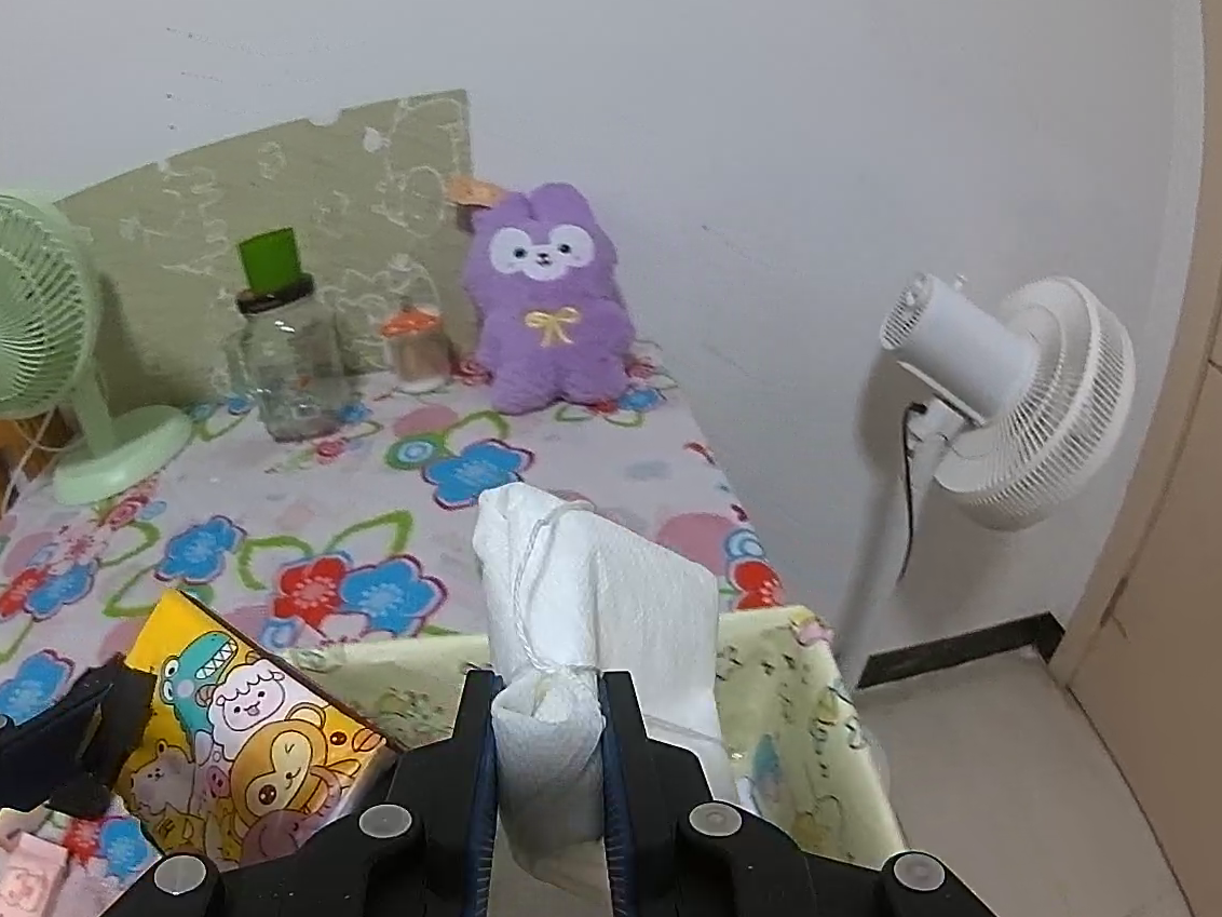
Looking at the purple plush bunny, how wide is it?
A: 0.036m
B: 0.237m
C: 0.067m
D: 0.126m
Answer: D
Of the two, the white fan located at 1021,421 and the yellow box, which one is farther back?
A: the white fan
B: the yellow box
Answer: A
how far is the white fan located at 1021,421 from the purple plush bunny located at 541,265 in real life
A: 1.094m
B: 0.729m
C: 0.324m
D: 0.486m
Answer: D
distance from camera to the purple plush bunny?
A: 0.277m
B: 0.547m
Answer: B
